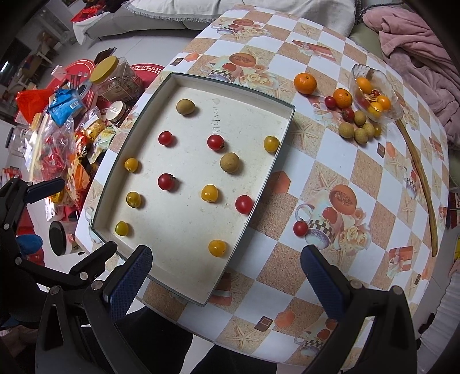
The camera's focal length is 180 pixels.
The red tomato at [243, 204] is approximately 2.2 cm in width.
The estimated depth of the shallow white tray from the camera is 23.6 cm.
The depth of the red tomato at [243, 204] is 21.3 cm.
